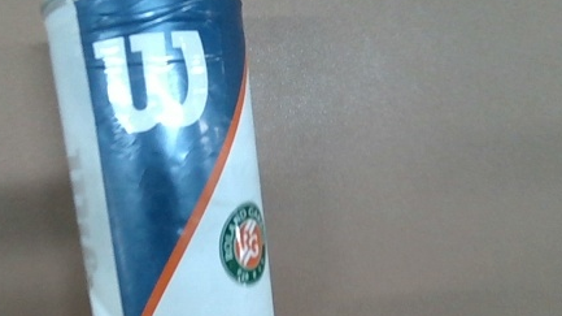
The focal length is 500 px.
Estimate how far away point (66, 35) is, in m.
0.166
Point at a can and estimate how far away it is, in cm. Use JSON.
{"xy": [146, 40], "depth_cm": 15.8}
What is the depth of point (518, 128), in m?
0.245
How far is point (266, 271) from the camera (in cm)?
19.7
